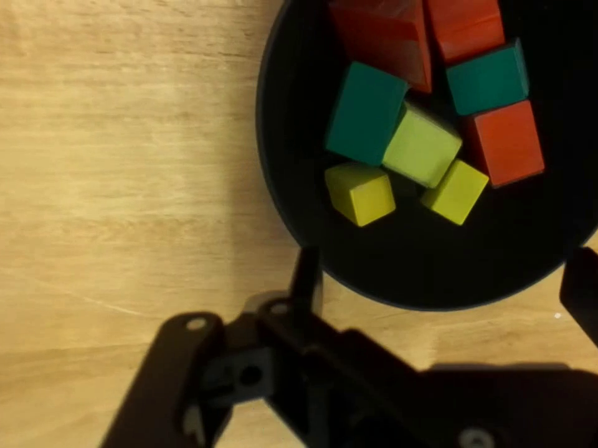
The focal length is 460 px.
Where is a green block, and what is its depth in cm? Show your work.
Location: (373, 91)
Edge pixels: (351, 158), (380, 71)
Apparent size = sqrt((380 - 351)^2 + (158 - 71)^2) = 92 px
True size: about 4.0 cm
Depth = focal length * true size / apparent size = 460 * 4.0 / 92 = 20.0 cm
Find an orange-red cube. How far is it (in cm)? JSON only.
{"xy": [381, 32], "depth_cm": 19.3}
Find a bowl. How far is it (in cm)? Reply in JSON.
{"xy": [420, 263], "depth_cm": 23.4}
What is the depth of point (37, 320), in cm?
24.6
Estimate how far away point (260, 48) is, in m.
0.224
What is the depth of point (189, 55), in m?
0.219
